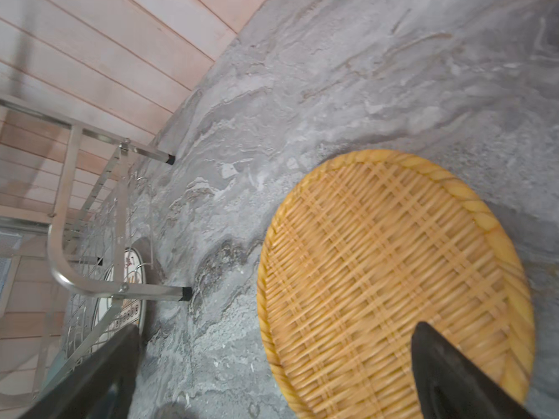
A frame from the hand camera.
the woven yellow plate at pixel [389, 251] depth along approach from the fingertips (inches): 3.5
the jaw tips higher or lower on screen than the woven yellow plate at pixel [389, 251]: lower
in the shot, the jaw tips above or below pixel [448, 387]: above
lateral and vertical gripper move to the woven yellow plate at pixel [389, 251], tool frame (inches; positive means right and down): +3.0, +1.5
